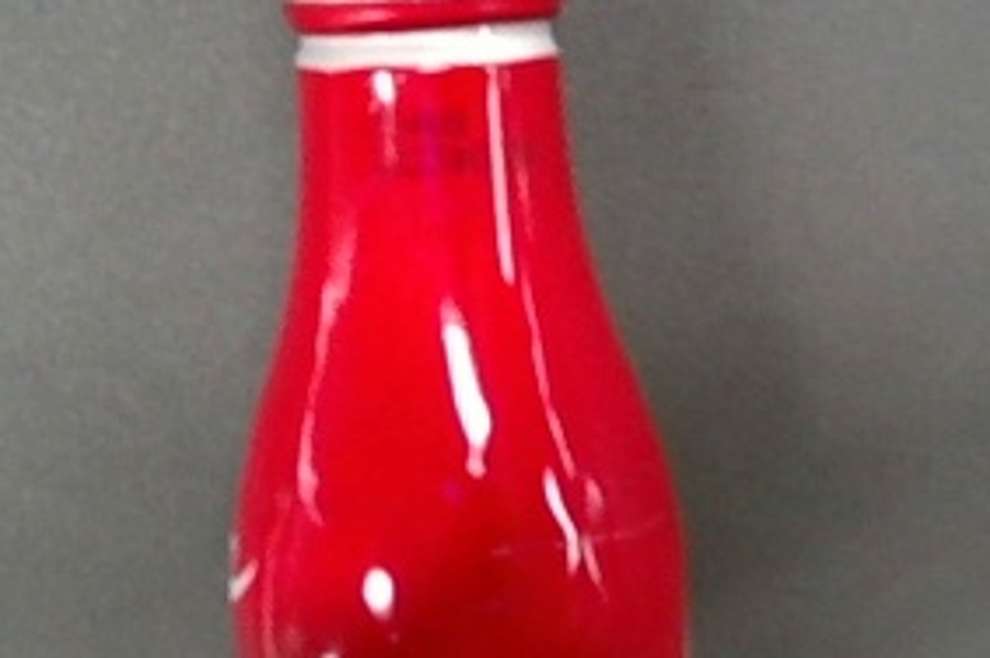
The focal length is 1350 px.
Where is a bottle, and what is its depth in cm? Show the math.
Pixel: (456, 558)
Endpoints: (235, 526), (676, 522)
Size in pixels = √((676 - 235)² + (526 - 522)²) = 441 px
Physical size ≈ 4.6 cm
Distance = focal length · physical size / size in pixels = 1350 · 4.6 / 441 = 14.1 cm
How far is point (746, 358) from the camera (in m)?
0.17
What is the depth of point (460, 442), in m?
0.13
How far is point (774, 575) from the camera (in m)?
0.18
